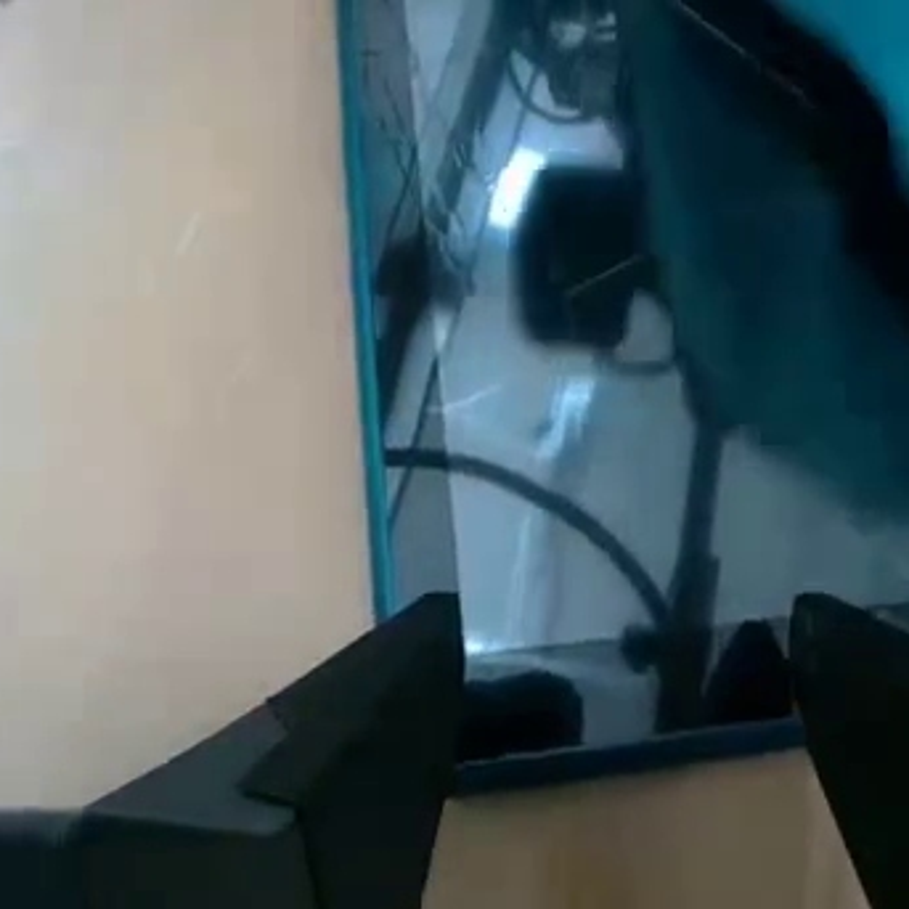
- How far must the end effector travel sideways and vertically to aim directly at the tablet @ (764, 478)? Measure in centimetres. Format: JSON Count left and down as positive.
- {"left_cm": -2.4, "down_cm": -0.9}
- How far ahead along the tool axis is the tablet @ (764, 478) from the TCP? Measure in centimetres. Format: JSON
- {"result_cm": 3.6}
